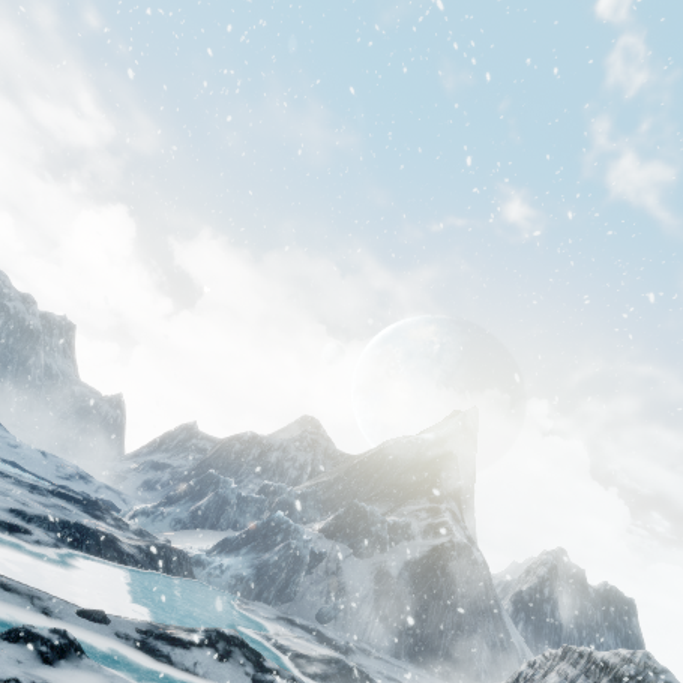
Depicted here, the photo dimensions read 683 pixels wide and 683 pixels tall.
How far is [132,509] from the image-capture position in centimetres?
4292

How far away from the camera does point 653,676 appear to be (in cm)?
1266

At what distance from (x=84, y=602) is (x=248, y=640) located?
6.92 m

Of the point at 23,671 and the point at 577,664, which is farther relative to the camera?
the point at 577,664

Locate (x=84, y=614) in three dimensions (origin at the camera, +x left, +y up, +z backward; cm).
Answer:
(613, -676, -1174)

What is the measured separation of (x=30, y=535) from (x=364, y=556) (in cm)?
2627

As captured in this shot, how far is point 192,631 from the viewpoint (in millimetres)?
12778

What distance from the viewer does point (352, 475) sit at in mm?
59900

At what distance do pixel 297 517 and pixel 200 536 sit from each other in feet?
42.0

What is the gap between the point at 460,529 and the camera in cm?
4727

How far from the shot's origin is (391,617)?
32950mm

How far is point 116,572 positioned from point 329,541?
71.5 ft

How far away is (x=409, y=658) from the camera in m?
30.6

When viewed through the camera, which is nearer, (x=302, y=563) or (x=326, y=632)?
(x=326, y=632)

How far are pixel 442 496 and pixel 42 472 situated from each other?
4687 cm

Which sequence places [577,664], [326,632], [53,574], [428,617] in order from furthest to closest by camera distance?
[428,617], [326,632], [53,574], [577,664]

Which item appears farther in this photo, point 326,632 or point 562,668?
point 326,632

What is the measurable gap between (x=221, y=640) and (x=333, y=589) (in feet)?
78.0

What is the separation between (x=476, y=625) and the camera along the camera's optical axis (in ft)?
113

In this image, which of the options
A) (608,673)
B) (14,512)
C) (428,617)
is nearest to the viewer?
(608,673)

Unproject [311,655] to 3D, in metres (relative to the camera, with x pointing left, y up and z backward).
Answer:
(1.15, -12.87, -18.33)

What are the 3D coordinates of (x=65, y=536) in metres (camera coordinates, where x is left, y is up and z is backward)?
(11.67, -8.66, -21.29)

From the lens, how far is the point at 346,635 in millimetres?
29423
